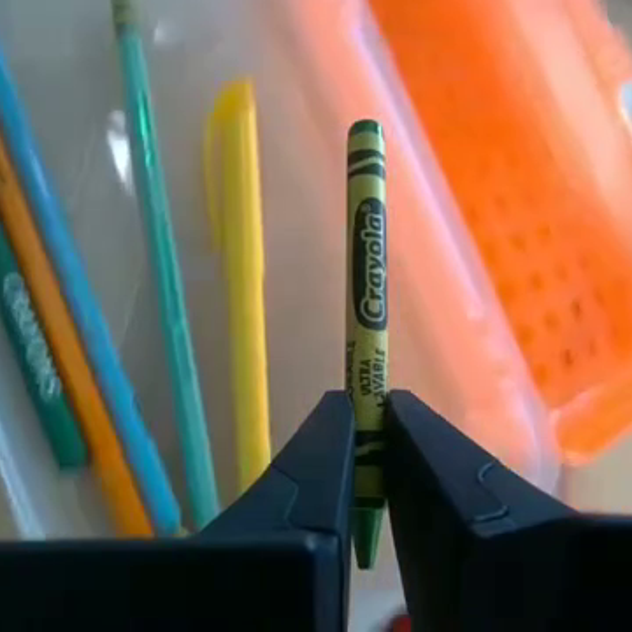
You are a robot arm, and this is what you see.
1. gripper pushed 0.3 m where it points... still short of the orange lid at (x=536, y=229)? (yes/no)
No.
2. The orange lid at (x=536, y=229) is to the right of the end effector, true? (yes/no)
Yes.
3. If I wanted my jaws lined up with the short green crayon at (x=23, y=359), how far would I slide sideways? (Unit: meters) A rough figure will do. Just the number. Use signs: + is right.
-0.08
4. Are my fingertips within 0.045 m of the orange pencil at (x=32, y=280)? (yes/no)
No.
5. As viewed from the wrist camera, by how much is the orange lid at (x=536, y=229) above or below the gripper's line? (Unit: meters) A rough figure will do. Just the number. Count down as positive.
-0.01
